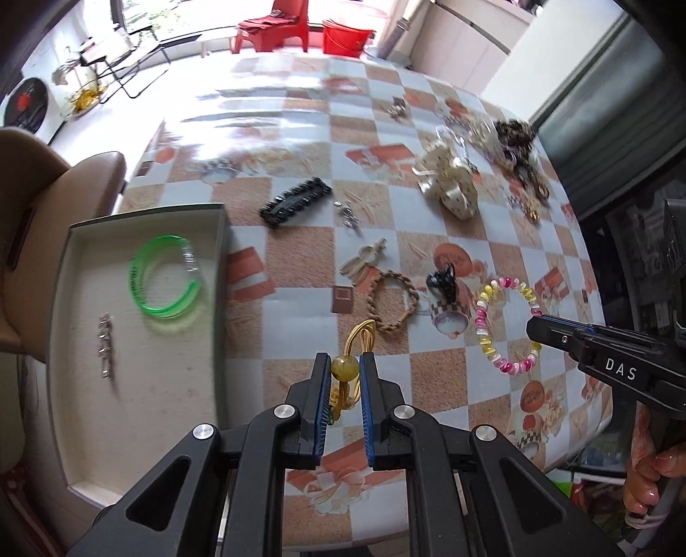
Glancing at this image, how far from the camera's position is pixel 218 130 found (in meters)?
0.270

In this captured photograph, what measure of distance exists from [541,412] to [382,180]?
36.1 cm

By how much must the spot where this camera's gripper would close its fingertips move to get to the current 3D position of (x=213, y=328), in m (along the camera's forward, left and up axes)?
(0.049, 0.099, 0.008)

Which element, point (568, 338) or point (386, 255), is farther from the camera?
point (386, 255)

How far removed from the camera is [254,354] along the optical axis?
0.212m

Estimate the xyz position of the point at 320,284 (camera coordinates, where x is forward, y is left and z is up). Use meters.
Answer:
(0.242, 0.024, 0.008)

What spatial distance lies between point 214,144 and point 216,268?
0.192 meters

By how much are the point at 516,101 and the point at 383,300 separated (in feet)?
2.632

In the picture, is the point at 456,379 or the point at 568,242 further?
the point at 568,242

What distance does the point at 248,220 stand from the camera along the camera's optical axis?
9.64 inches

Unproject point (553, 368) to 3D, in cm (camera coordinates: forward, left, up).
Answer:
(27.3, -28.7, -10.5)

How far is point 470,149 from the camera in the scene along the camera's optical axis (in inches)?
13.98

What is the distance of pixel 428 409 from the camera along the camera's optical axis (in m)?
0.228

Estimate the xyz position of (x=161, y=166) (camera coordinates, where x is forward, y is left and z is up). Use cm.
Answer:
(24.1, 22.8, 15.6)

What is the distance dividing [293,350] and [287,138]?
0.252m

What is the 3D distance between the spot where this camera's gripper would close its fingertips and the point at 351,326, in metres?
0.106

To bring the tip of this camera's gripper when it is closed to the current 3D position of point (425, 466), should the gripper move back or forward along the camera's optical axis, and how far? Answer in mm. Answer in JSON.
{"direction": "back", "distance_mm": 79}

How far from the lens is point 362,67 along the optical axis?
1.179 feet

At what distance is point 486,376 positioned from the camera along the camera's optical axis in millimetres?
250

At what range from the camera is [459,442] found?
2.53 inches

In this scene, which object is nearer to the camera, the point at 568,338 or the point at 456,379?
the point at 568,338

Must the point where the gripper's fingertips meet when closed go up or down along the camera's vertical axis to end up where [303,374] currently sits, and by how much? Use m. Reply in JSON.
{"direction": "down", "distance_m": 0.035}

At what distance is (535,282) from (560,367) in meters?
0.131

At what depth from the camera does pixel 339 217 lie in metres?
0.266

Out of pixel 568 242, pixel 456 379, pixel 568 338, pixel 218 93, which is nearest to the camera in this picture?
pixel 568 338

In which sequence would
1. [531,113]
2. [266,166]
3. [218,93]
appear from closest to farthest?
[266,166], [218,93], [531,113]

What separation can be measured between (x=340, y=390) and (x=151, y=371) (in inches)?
7.11
